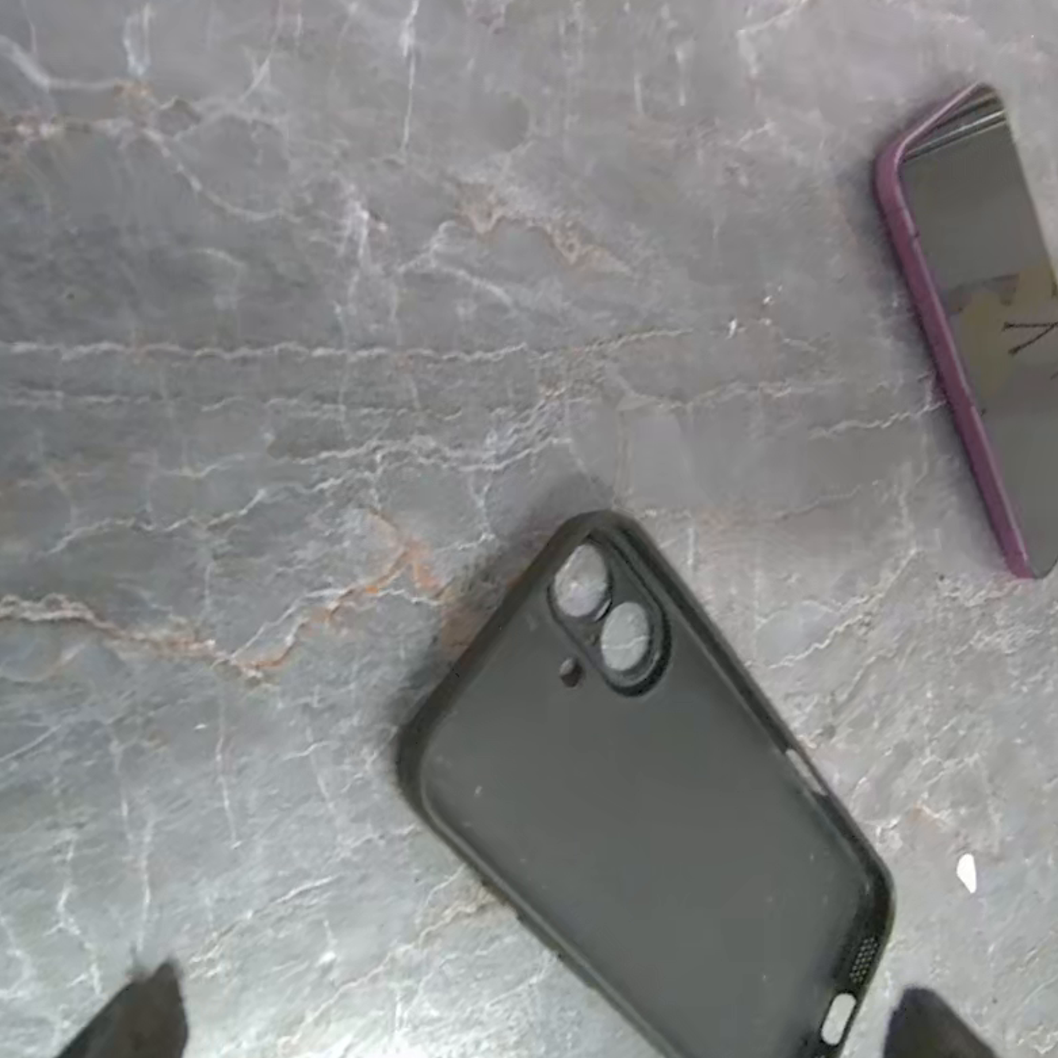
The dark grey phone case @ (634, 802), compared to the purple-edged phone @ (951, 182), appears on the left side in the image.
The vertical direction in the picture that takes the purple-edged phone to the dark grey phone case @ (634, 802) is down.
